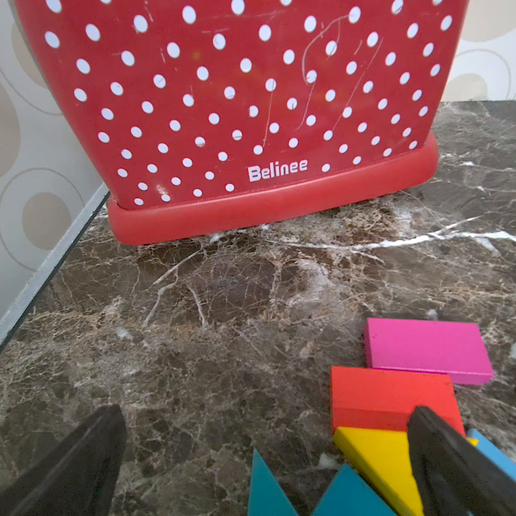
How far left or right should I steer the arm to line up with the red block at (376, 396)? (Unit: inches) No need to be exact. 2 to the right
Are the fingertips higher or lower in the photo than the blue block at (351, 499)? Higher
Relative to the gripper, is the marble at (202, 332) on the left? Yes
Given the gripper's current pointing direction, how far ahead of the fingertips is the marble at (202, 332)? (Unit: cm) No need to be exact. 9
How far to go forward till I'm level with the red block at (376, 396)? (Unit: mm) 38
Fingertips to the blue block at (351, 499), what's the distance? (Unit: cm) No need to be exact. 7
